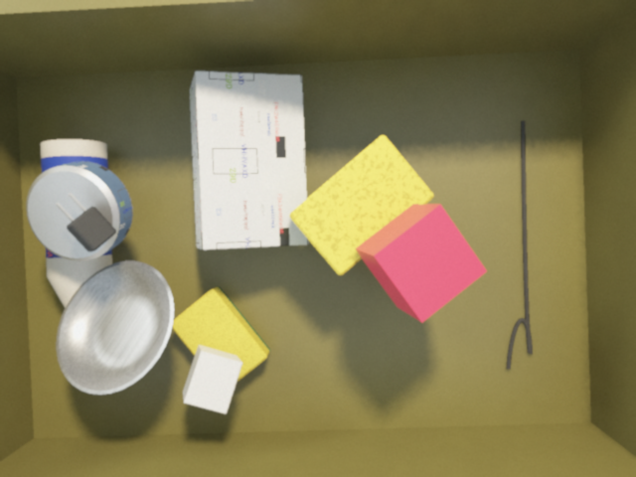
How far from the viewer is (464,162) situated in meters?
0.58

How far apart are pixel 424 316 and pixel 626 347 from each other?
211mm

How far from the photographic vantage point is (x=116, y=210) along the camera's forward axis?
19.27 inches

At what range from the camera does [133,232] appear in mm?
595

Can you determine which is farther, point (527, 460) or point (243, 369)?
point (243, 369)

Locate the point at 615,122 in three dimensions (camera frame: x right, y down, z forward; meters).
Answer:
(0.264, -0.103, 0.508)

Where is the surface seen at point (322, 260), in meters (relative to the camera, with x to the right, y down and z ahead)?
(0.005, 0.023, 0.589)

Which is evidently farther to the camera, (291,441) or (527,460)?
(291,441)

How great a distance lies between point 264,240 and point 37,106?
11.50 inches

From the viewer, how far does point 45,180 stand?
486 millimetres

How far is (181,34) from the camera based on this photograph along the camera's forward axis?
1.594ft

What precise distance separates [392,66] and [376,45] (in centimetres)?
5.2

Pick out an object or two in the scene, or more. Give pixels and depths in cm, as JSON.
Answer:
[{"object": "bowl", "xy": [114, 327], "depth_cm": 53.4}, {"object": "can", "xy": [89, 194], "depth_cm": 48.5}, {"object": "sponge", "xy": [359, 203], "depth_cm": 48.4}]

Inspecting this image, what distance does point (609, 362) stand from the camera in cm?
53.8

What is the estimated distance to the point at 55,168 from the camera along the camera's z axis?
485 millimetres

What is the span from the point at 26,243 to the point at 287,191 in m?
0.29

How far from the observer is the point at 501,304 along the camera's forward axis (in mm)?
584
